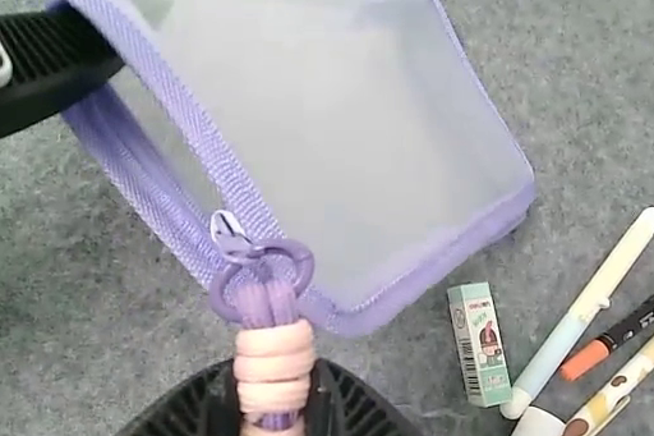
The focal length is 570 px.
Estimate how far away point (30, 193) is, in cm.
27.7
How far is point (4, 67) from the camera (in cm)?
13.6
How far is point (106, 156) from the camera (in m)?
0.169
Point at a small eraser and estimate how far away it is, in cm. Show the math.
Position in the image: (478, 340)
Edges: (468, 284), (491, 406)
Size in pixels = √((491 − 468)² + (406 − 284)²) = 124 px
Actual size ≈ 6.0 cm
Distance from the camera = focal length × actual size ÷ size in pixels = 570 × 6.0 ÷ 124 = 27.6 cm
